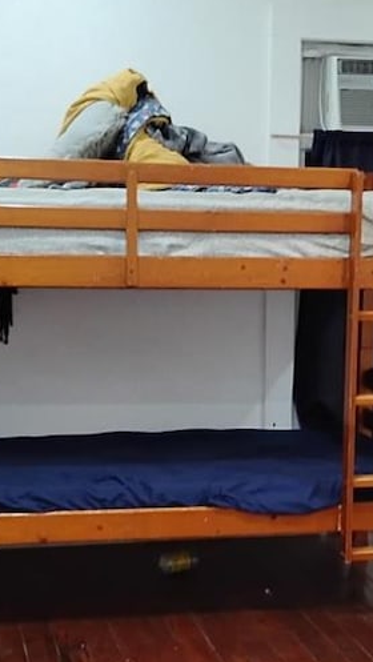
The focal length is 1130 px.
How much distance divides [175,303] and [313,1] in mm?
1222

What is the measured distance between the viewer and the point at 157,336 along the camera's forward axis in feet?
14.0

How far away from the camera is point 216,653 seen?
3159mm

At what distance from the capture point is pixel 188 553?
3742 millimetres

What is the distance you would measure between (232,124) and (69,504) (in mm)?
1702

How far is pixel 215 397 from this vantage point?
14.2 ft

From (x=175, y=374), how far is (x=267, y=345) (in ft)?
1.24

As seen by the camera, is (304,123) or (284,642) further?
(304,123)

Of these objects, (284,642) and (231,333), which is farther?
(231,333)

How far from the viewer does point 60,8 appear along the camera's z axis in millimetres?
4143

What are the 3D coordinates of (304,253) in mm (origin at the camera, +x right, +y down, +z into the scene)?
(348, -225, 3346)

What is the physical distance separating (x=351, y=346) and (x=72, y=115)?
1.27 m

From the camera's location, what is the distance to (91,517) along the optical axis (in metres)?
3.25

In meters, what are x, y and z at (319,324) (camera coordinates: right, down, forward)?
(0.51, -0.02, 4.31)

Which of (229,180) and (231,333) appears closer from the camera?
(229,180)

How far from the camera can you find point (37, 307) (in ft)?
13.7

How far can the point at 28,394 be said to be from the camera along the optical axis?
418 cm

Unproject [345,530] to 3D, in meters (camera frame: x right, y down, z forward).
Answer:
(0.48, 0.61, 3.37)

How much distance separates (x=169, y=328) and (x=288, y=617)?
50.0 inches

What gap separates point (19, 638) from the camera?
10.7 ft

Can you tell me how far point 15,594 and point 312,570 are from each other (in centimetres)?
106
